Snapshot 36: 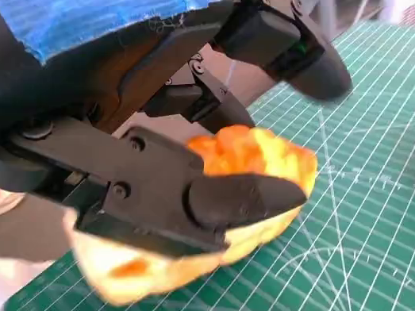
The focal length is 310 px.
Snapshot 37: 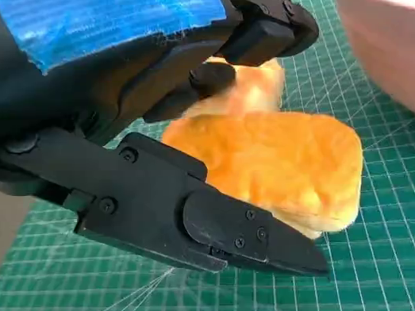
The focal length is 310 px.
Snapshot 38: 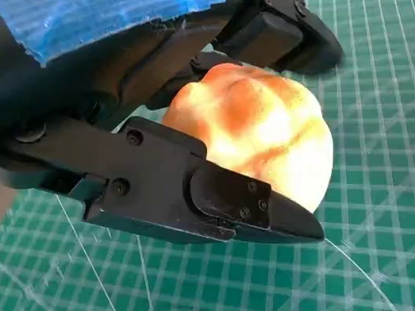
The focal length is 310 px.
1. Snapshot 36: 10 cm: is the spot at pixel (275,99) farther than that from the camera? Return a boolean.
True
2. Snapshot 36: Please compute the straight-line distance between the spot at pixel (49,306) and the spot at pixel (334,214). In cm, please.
About 13.2 cm.
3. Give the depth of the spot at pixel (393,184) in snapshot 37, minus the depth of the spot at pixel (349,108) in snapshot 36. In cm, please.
-3.9 cm.
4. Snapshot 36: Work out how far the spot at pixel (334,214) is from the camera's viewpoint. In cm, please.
About 14.7 cm.
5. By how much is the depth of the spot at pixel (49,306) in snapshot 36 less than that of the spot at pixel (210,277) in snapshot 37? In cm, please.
3.4 cm.
